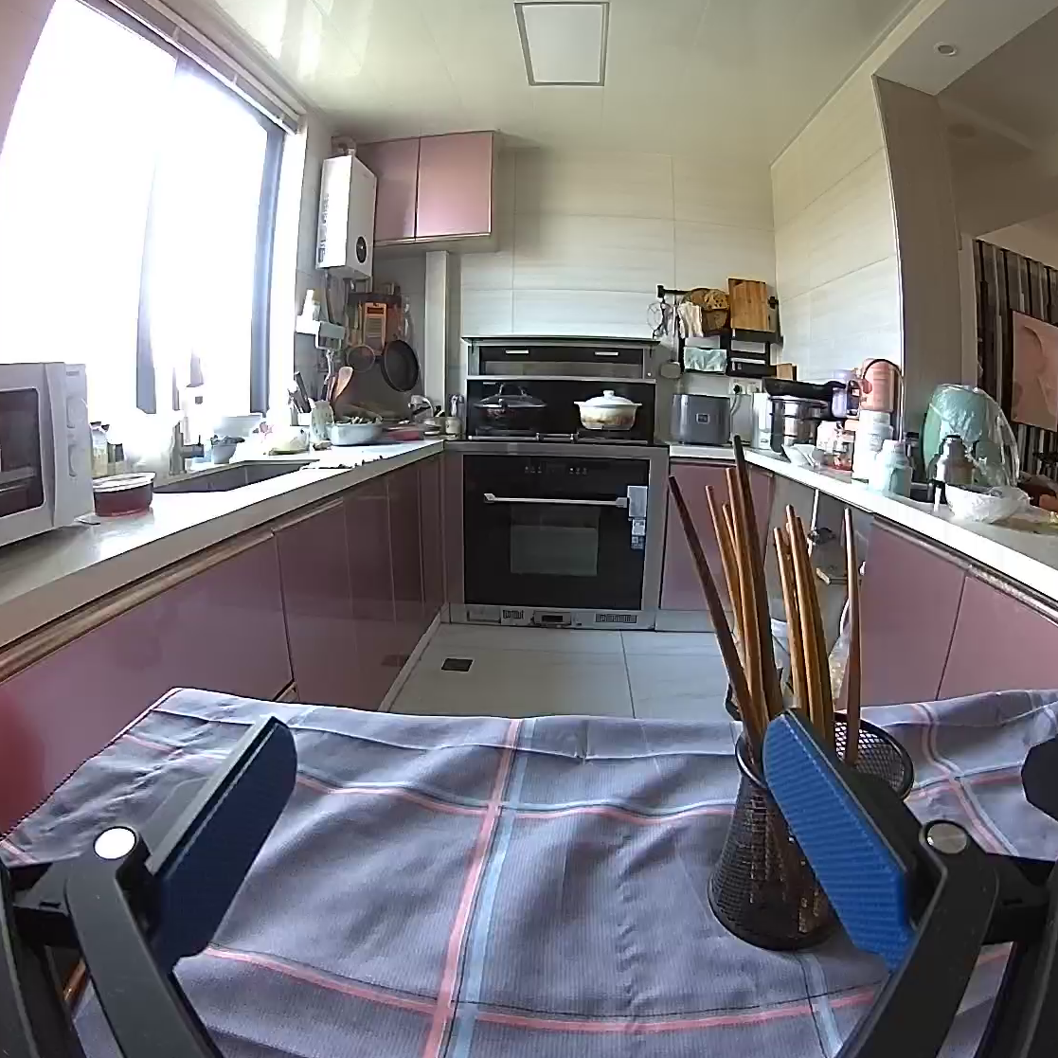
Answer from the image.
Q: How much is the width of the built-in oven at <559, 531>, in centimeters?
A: Just about 81.7cm.
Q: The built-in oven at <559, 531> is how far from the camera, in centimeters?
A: Around 238.6cm.
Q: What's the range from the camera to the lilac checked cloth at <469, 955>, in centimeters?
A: The lilac checked cloth at <469, 955> sits about 22.4cm away.
